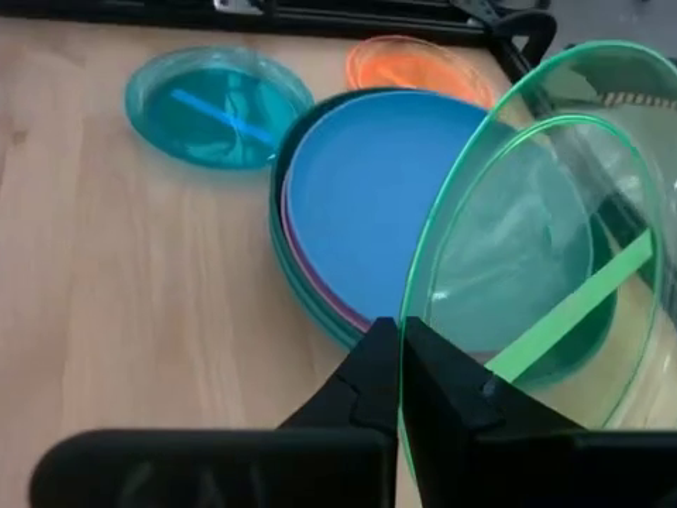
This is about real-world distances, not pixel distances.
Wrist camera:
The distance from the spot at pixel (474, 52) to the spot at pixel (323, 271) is 41 cm.
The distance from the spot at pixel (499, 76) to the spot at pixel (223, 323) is 42 cm.
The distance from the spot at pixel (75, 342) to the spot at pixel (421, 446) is 25 cm.
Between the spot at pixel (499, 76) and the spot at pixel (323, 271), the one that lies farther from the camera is the spot at pixel (499, 76).
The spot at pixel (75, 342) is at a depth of 27 cm.
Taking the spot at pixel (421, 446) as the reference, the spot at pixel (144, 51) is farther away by 34 cm.
